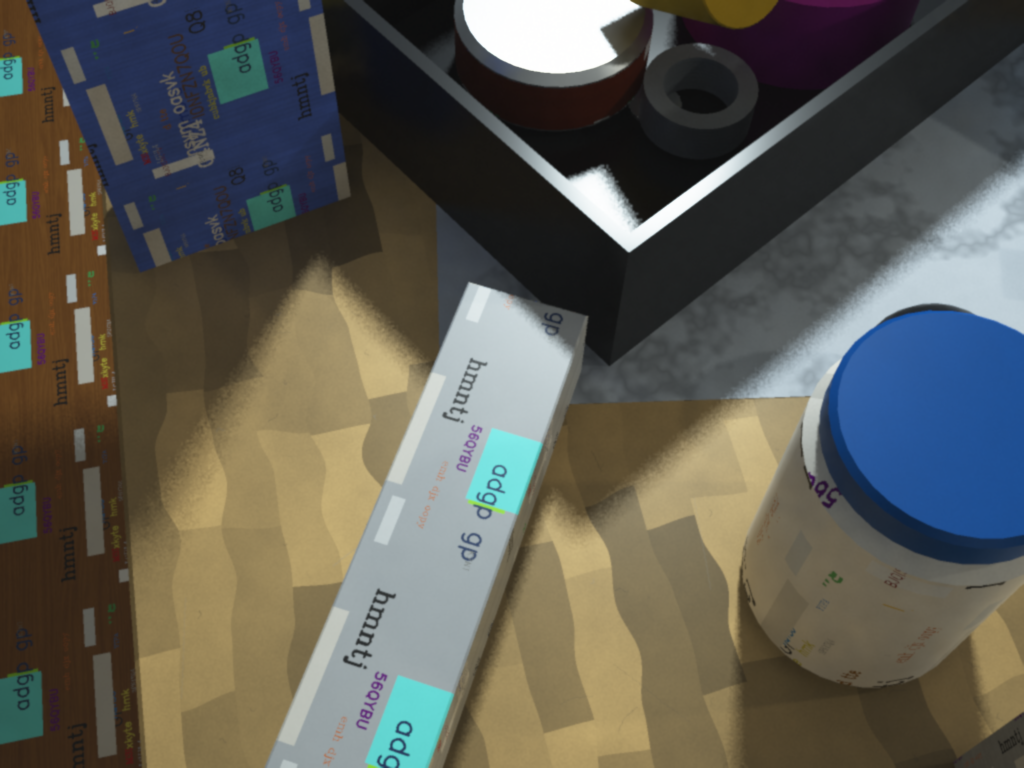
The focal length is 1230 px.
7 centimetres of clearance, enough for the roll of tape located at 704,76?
yes
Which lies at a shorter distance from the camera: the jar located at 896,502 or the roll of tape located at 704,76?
jar
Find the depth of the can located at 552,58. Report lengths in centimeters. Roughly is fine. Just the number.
51
